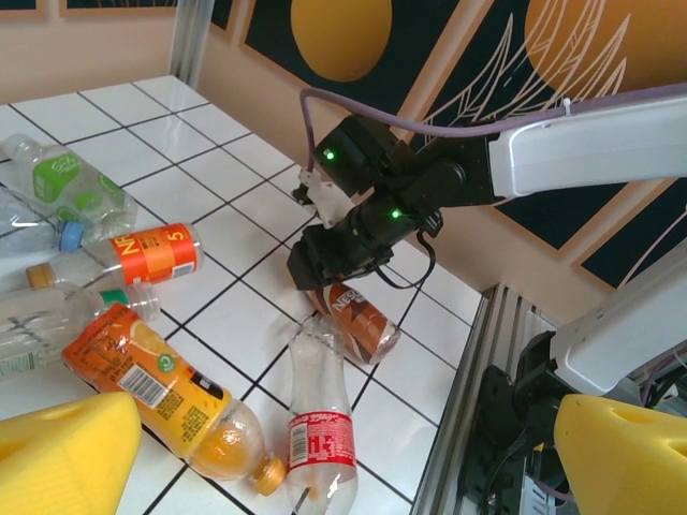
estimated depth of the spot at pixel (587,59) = 56 centimetres
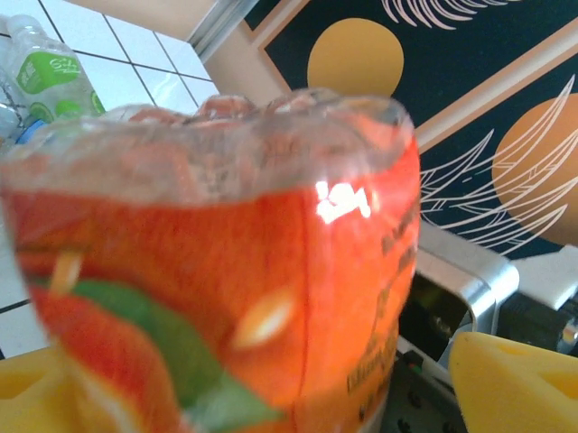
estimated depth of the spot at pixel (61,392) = 7 centimetres
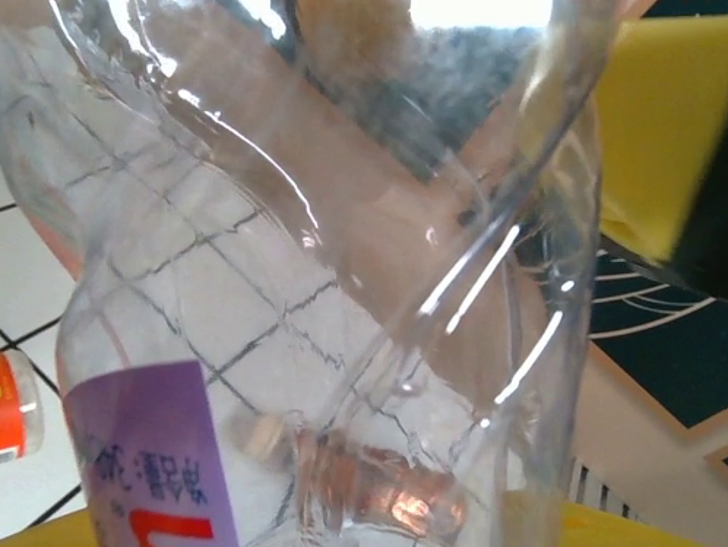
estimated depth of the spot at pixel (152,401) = 4 centimetres
